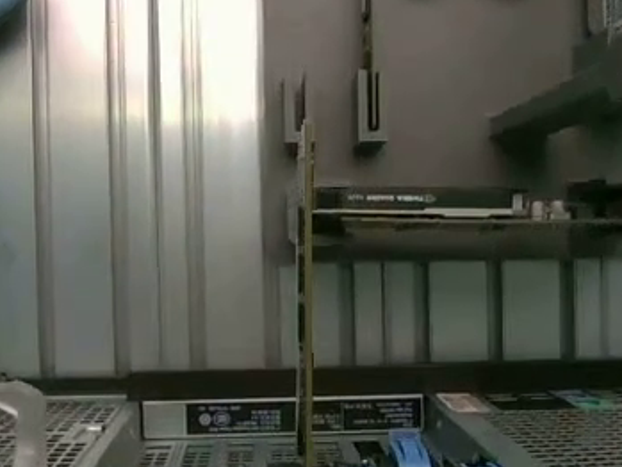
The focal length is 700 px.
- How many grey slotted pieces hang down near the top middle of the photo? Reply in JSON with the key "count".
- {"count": 2}
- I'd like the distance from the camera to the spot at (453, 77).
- Around 370 mm
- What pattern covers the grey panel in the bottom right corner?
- A grid of small holes
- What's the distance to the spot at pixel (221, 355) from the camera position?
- Around 365 mm
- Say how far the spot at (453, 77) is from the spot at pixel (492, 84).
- Around 21 mm
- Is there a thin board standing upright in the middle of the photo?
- Yes, there is.
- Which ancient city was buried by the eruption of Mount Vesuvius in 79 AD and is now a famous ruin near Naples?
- The Roman city of Pompeii was buried by that eruption.
